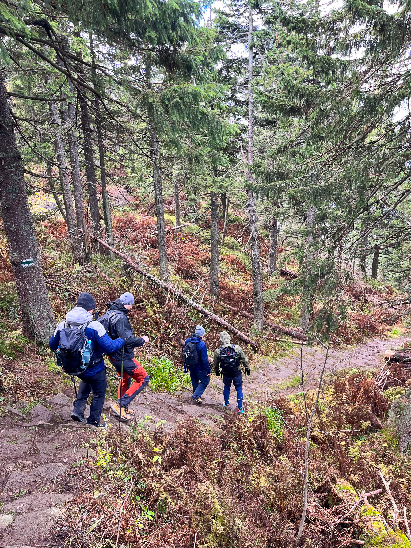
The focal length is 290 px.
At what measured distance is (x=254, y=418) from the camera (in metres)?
5.56

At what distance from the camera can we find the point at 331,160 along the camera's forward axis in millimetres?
6969

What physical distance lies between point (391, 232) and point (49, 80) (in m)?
16.0

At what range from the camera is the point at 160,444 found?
13.3 ft

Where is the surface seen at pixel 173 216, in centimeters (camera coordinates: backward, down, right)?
(-2609, -518, -291)

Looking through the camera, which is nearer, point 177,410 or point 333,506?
point 333,506

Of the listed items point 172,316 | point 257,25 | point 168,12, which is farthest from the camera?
point 257,25

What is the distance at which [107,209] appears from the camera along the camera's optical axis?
516 inches

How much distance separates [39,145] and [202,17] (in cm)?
806

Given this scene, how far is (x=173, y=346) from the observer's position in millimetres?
9773

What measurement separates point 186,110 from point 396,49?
4.17m

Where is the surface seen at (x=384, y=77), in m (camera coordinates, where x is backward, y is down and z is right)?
(-5.68, -3.87, 3.52)

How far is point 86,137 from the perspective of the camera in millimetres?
11312

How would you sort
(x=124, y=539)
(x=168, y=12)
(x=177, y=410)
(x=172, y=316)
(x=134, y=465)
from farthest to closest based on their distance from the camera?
(x=172, y=316), (x=177, y=410), (x=168, y=12), (x=134, y=465), (x=124, y=539)

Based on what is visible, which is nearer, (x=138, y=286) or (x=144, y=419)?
(x=144, y=419)

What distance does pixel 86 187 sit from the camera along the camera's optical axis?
57.7ft

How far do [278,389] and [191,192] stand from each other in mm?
9480

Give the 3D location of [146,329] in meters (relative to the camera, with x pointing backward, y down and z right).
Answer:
(-9.73, 1.88, -1.99)

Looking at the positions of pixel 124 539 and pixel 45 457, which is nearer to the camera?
pixel 124 539

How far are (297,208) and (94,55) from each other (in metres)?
10.2

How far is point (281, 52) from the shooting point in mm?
12594

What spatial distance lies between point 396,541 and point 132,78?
8472 mm

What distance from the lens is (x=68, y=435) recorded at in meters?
4.38
